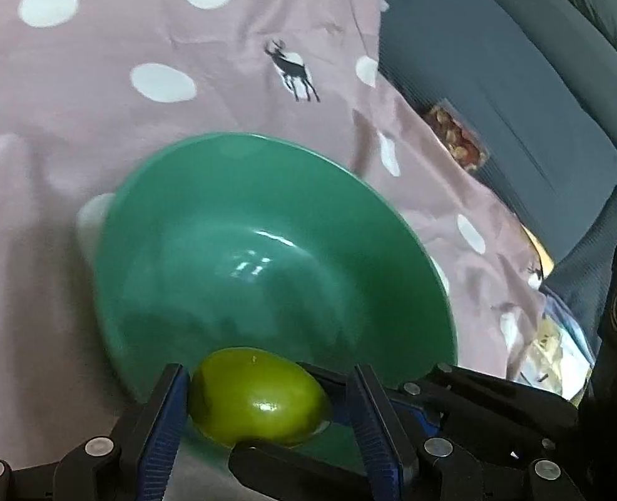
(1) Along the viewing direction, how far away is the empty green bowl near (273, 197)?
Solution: approximately 27.1 cm
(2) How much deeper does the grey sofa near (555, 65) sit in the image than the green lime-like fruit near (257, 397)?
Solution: approximately 54.3 cm
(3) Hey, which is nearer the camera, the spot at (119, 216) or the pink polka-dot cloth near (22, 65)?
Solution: the spot at (119, 216)
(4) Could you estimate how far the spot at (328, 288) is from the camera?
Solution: approximately 29.2 cm
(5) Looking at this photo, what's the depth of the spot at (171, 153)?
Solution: approximately 19.1 cm
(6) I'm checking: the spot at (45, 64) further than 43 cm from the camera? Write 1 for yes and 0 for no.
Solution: 0
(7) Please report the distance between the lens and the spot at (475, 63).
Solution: approximately 60.9 cm
